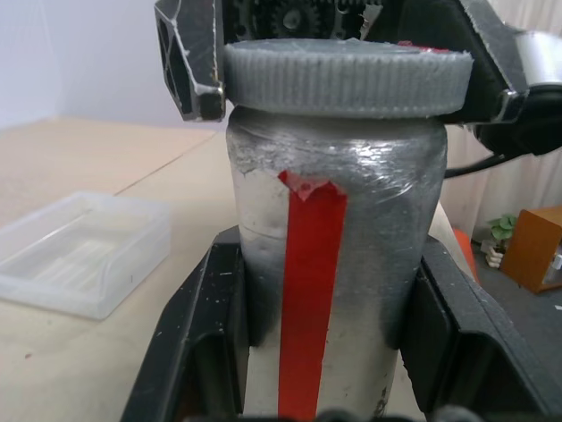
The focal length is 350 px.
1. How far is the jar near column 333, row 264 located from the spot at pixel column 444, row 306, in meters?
Roughly 0.022 m.
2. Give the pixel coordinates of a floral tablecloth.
No floral tablecloth visible.
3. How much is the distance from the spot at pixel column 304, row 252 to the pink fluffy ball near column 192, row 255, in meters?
No pink fluffy ball visible.
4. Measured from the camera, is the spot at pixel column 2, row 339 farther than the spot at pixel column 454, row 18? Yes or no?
Yes.
